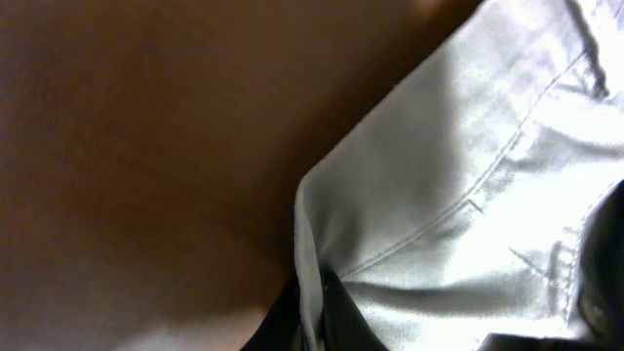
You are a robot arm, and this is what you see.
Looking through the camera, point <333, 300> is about 7.5 cm away.
